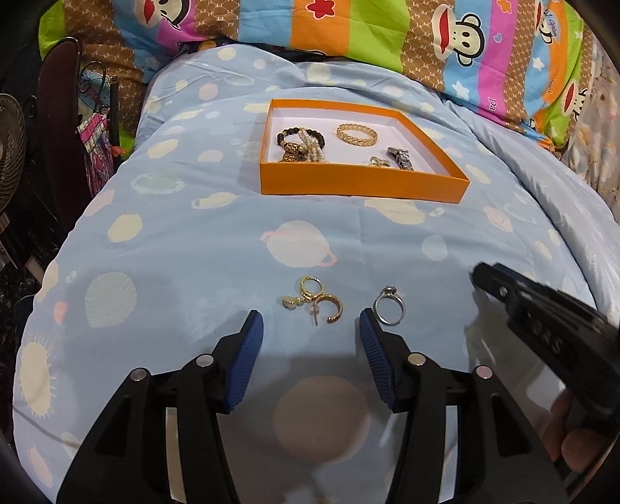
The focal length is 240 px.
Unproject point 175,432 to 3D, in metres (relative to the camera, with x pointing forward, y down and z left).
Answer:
(0.079, 0.091, 0.068)

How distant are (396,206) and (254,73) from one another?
1.588 feet

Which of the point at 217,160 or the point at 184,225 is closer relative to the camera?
the point at 184,225

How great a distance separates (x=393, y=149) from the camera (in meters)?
0.26

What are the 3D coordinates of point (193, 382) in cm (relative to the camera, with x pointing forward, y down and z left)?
(6.4, 4.4, 3.9)

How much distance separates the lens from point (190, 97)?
42.0cm

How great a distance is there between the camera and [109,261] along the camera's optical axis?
0.445 ft

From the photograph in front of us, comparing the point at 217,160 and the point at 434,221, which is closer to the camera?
the point at 434,221

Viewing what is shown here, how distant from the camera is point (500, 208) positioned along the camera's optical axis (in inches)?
9.08

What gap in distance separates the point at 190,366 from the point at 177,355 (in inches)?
1.86

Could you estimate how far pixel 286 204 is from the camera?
186 millimetres

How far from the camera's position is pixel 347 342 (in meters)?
0.12

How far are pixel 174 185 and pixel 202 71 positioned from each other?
43.2cm

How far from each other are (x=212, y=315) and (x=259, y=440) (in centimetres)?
7.3

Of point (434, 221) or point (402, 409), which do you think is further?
point (434, 221)

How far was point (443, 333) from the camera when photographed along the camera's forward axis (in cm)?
12.6

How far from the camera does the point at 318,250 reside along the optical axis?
0.16 m

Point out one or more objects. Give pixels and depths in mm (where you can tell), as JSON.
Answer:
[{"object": "orange box", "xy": [360, 182], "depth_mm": 192}, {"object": "black bead bracelet", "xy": [319, 136]}, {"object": "bright striped cartoon-monkey quilt", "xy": [348, 27]}, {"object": "charm", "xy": [304, 291], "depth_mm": 140}, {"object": "stone", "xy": [389, 306], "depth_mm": 138}, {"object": "silver watch", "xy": [401, 157], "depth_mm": 248}]
